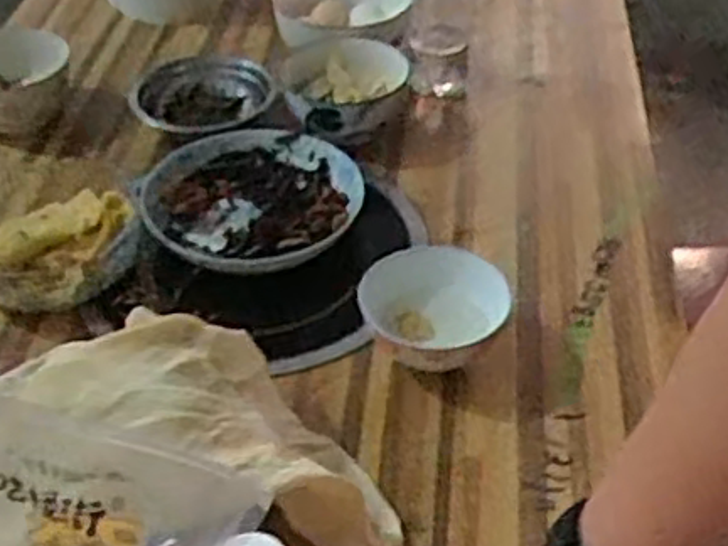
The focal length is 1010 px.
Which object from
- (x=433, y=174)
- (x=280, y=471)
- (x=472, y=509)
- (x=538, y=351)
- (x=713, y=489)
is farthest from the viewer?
(x=433, y=174)

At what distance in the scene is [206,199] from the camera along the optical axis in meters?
0.938

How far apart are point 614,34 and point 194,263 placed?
2.117ft

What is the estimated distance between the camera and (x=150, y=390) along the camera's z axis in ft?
2.021

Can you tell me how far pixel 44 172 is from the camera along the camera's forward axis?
939 mm

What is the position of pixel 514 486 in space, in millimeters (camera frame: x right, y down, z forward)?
(105, 149, 703)

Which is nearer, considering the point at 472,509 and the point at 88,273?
the point at 472,509

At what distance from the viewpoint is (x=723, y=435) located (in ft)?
1.284

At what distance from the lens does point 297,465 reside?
2.003 ft

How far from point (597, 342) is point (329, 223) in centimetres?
25.2

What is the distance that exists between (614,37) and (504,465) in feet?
2.230

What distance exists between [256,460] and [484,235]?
0.387 metres

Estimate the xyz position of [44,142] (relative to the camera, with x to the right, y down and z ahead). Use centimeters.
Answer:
(-35.1, -14.3, 110.3)

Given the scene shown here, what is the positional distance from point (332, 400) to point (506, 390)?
0.131 meters

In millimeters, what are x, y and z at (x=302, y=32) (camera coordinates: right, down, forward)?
(-70, -274, 1154)

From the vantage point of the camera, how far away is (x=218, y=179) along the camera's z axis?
965mm

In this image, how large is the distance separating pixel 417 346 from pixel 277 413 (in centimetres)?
11.7

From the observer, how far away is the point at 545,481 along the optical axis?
706 mm

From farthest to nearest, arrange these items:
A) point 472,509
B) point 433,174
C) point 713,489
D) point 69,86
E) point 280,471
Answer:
point 69,86
point 433,174
point 472,509
point 280,471
point 713,489

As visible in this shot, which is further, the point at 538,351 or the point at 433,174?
the point at 433,174

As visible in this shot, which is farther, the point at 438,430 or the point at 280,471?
the point at 438,430

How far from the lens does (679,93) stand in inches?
108.84

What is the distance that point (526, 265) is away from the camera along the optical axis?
2.850 feet
